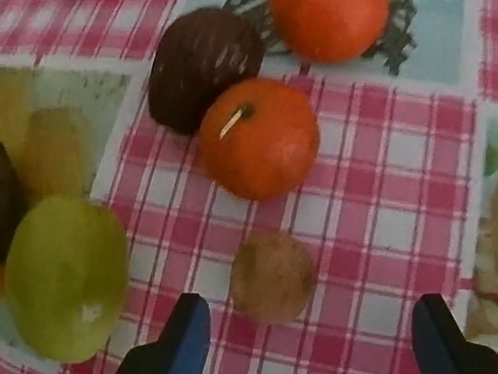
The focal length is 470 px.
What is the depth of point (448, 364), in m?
0.084
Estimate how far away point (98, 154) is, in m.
0.160
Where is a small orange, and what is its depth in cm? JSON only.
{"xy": [328, 6], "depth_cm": 13.6}
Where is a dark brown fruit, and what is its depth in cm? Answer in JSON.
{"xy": [209, 51], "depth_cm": 13.7}
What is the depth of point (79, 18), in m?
0.185
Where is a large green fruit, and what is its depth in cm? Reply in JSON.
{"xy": [65, 271], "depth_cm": 11.2}
